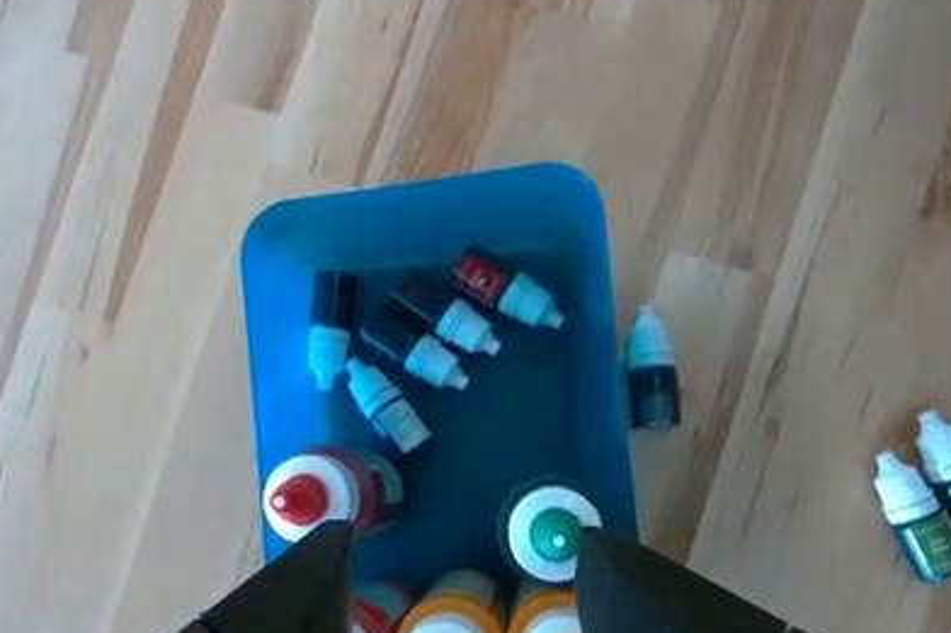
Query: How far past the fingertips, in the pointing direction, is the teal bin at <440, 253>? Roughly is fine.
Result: 228 millimetres.
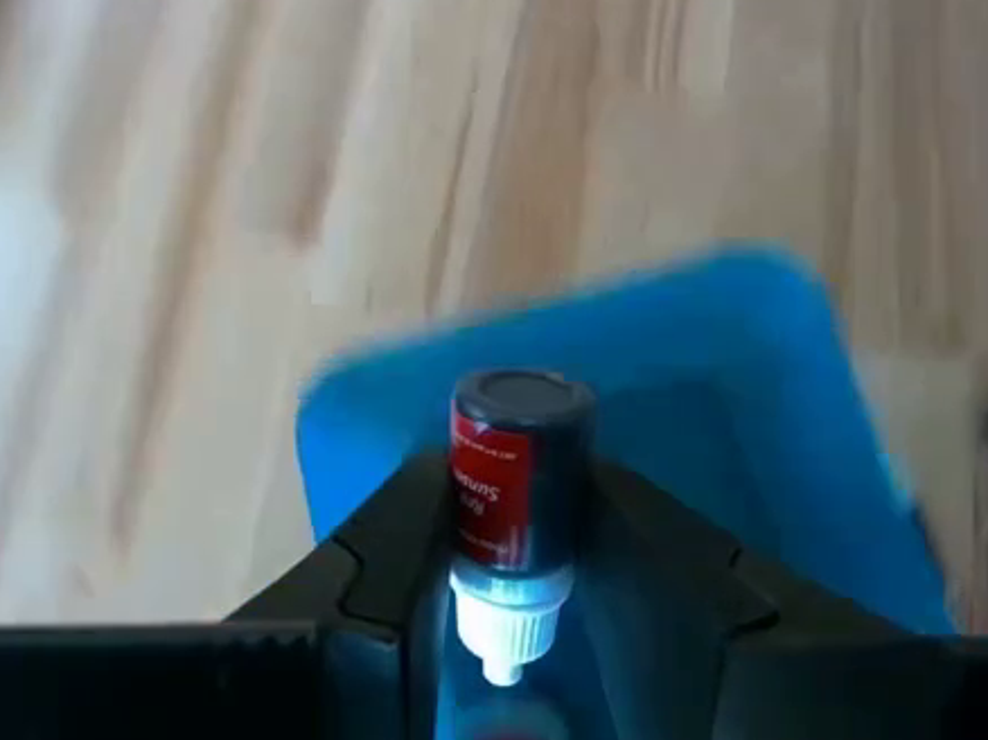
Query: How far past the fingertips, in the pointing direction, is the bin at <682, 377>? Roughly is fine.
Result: 111 millimetres.
